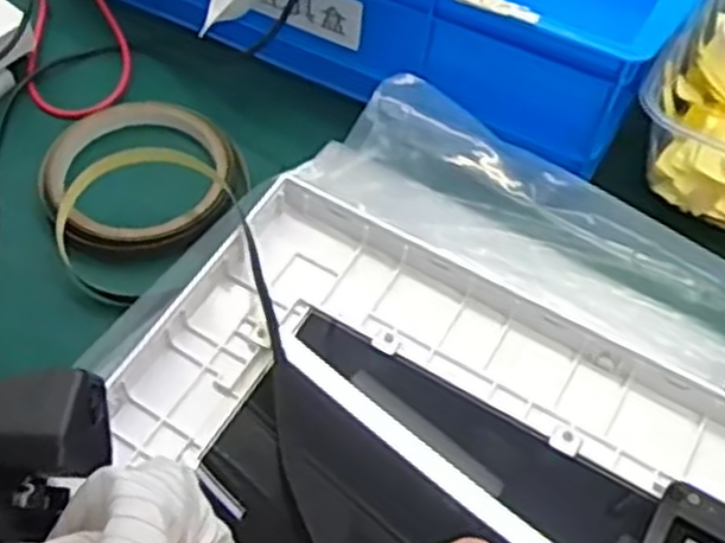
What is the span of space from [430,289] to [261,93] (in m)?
0.166

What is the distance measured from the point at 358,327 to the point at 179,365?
0.247 ft

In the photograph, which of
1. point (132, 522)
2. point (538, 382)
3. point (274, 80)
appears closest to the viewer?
point (132, 522)

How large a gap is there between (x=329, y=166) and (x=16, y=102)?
17.5cm

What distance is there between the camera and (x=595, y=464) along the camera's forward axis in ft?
1.168

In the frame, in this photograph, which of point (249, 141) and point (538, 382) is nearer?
point (538, 382)

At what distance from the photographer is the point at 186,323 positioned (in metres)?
0.371

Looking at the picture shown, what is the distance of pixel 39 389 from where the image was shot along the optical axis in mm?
244

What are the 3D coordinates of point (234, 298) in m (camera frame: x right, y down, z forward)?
(-0.057, 0.012, 0.401)

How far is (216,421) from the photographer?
351 millimetres

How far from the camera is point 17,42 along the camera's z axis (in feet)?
1.470

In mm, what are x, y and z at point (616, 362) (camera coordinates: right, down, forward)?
(96, 34, 376)

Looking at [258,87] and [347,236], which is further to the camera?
[258,87]

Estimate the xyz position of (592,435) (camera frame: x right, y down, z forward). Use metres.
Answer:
(0.083, 0.061, 0.363)

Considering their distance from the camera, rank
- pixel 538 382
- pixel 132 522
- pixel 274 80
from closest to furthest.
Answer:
pixel 132 522, pixel 538 382, pixel 274 80

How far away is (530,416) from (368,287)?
82 millimetres

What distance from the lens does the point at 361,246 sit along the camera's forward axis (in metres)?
0.399

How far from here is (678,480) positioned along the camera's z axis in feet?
1.165

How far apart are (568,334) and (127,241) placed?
191 mm

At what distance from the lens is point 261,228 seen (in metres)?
0.399

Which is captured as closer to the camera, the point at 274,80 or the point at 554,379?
the point at 554,379

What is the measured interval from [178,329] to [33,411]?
0.132 meters

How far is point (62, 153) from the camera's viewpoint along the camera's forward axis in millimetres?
431
